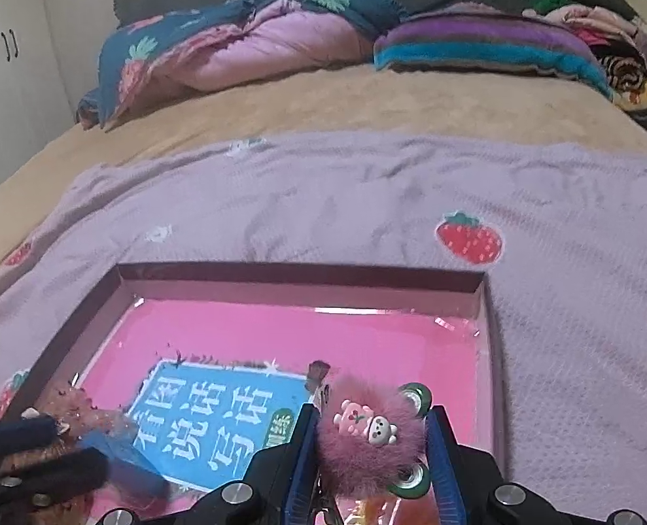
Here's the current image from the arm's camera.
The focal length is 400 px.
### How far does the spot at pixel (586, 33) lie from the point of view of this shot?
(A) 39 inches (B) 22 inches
(A) 39 inches

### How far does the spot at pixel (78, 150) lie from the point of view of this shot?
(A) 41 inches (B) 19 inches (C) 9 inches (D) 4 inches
(A) 41 inches

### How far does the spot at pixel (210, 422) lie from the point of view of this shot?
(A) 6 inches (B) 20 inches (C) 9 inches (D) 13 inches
(C) 9 inches

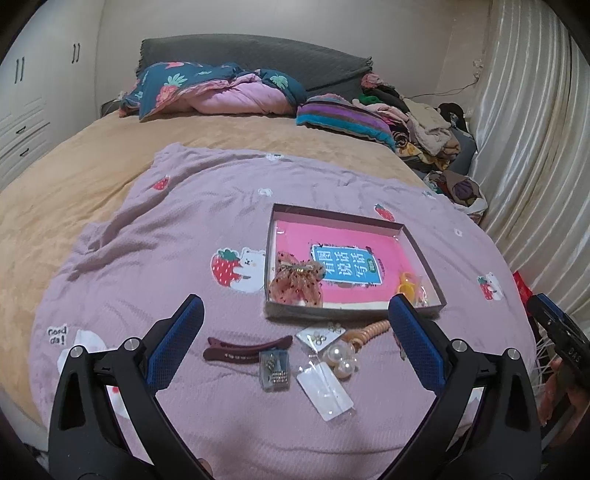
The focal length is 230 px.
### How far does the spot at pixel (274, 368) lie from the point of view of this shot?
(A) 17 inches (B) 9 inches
(B) 9 inches

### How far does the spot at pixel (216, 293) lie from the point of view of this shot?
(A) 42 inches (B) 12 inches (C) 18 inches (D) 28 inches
(B) 12 inches

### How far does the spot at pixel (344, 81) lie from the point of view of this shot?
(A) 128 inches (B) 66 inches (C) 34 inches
(B) 66 inches

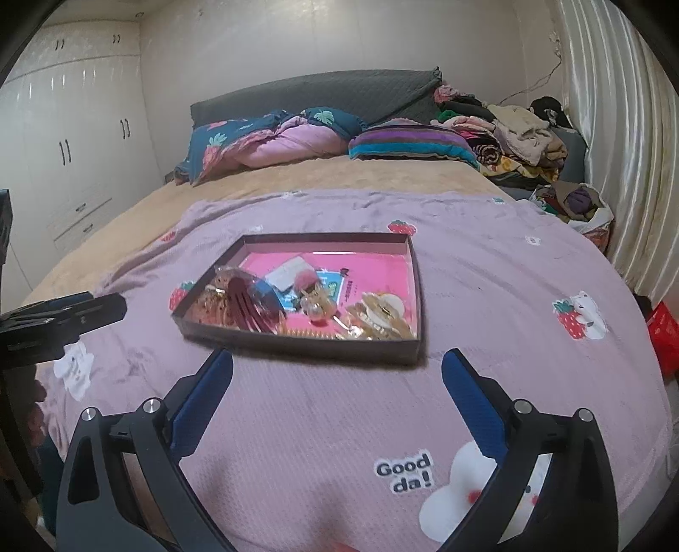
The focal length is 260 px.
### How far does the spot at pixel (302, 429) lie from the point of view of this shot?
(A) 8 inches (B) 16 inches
(A) 8 inches

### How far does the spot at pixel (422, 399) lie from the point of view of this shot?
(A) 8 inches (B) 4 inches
(A) 8 inches

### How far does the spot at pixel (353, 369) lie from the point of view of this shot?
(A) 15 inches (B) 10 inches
(B) 10 inches

